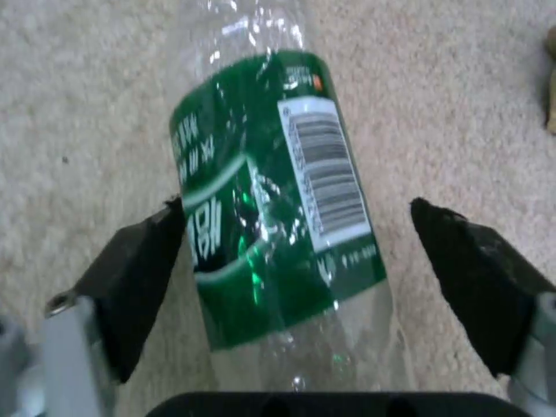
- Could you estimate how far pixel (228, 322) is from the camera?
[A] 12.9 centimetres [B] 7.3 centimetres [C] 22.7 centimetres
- [B] 7.3 centimetres
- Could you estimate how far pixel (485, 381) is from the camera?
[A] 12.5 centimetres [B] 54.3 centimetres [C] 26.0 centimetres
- [A] 12.5 centimetres
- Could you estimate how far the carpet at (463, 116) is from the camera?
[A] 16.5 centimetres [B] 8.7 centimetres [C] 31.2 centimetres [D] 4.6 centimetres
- [A] 16.5 centimetres
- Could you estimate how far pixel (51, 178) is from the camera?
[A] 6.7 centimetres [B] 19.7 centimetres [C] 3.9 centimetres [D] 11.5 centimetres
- [D] 11.5 centimetres
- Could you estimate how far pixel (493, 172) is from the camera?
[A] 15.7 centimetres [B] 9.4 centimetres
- [A] 15.7 centimetres
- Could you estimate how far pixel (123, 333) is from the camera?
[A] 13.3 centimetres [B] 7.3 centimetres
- [B] 7.3 centimetres
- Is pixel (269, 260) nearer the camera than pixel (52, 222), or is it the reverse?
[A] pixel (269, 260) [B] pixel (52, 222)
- [A] pixel (269, 260)
